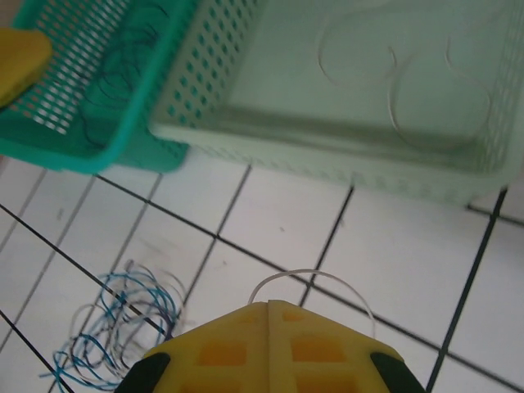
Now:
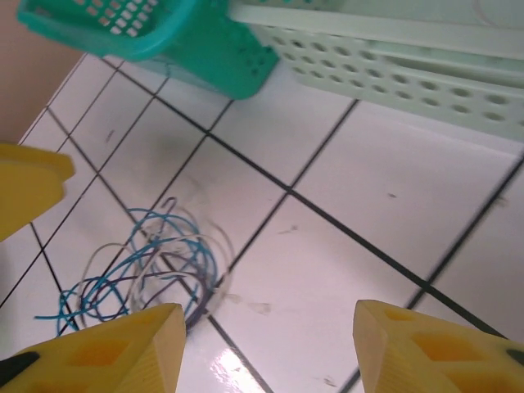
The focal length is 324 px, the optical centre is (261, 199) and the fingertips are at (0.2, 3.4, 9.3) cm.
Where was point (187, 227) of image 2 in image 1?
[146, 279]
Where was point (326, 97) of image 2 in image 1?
[229, 165]
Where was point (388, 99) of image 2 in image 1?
[267, 167]
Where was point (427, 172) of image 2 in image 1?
[300, 210]
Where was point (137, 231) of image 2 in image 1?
[104, 291]
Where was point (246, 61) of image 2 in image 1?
[169, 149]
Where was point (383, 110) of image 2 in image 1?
[267, 172]
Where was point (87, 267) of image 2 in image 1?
[71, 328]
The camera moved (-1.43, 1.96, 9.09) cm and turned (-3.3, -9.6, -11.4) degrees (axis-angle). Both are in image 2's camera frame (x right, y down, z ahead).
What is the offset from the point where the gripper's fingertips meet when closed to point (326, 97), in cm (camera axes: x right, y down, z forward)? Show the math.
Match in image 1: (229, 165)
Lens distortion: small
Without the rotation = (229, 165) rotated by (3.3, 9.6, 11.4) degrees = (292, 146)
Parallax in y = 146 - 97 = 49 px
Pixels from centre = 146 - 199 = -53 px
Depth = (focal length · move down - pixels from centre · move ahead) / parallax = (324 · 1.96 - (-53) · 9.09) / 49 = (635.04 - (-481.77)) / 49 = 1116.81 / 49 = 22.8 cm
Right of the camera = (x - centre x) · depth / focal length = (326 - 261) · 22.8 / 324 = 4.6 cm
Down from the camera = (y - centre y) · depth / focal length = (97 - 199) · 22.8 / 324 = -7.2 cm
Offset = (right, down, depth) - fingertips = (4.6, -7.2, 22.8) - (0.2, 3.4, 9.3) = (4.4, -10.6, 13.5) cm
Would the fingertips close on that exact spot? no
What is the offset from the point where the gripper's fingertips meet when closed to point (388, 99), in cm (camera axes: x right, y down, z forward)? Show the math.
Match in image 1: (267, 167)
Lens distortion: small
Without the rotation = (267, 167) rotated by (3.3, 9.6, 11.4) degrees = (330, 155)
Parallax in x = 330 - 388 = -58 px
Pixels from centre = 330 - 261 = 69 px
Depth = (focal length · move right - pixels from centre · move ahead) / parallax = (324 · (-1.43) - 69 · 9.09) / (-58) = (-463.32 - 627.21) / (-58) = -1090.53 / (-58) = 18.8 cm
Right of the camera = (x - centre x) · depth / focal length = (388 - 261) · 18.8 / 324 = 7.4 cm
Down from the camera = (y - centre y) · depth / focal length = (99 - 199) · 18.8 / 324 = -5.8 cm
Offset = (right, down, depth) - fingertips = (7.4, -5.8, 18.8) - (0.2, 3.4, 9.3) = (7.2, -9.2, 9.5) cm
Would the fingertips close on that exact spot? no
